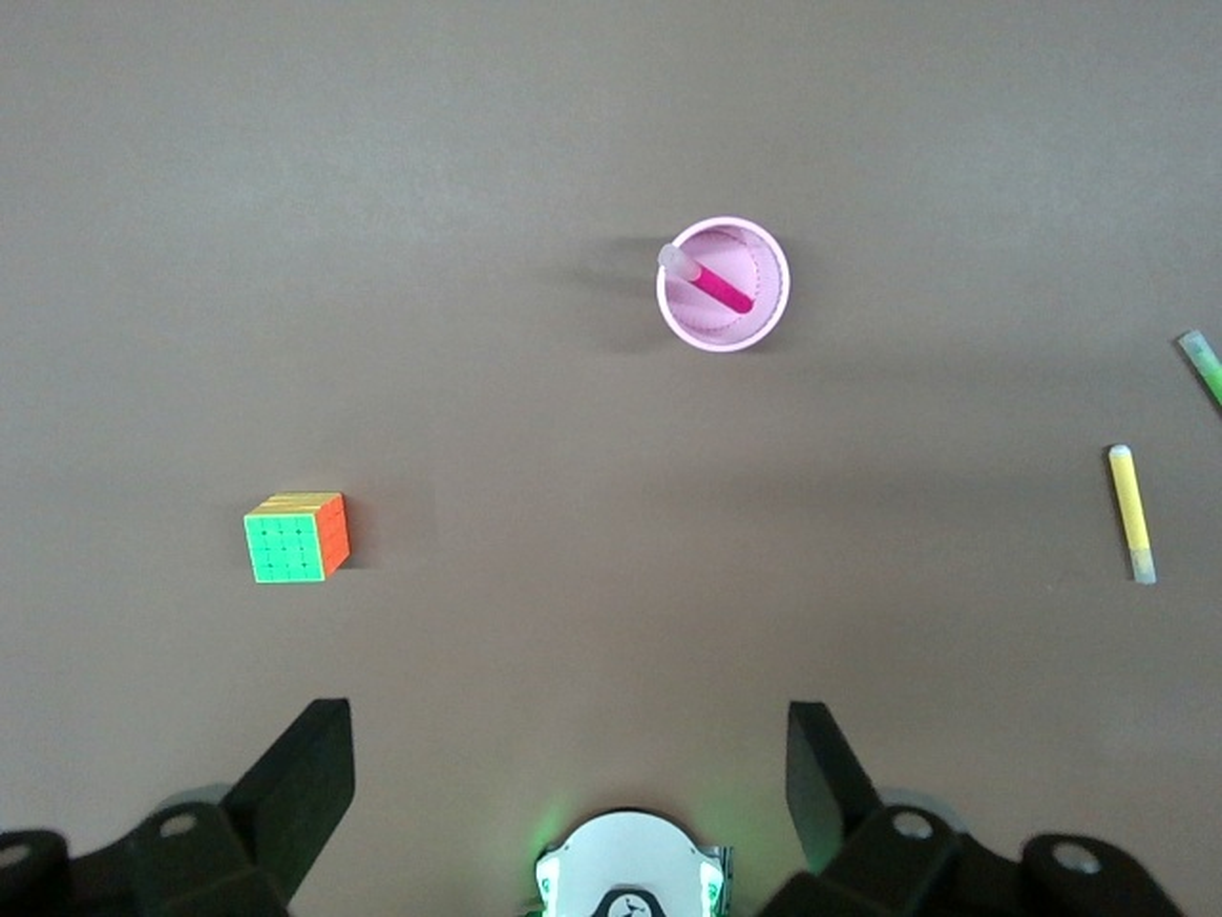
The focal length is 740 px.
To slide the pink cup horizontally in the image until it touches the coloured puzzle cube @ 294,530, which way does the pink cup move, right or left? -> left
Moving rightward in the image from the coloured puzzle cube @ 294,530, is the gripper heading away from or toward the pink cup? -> toward
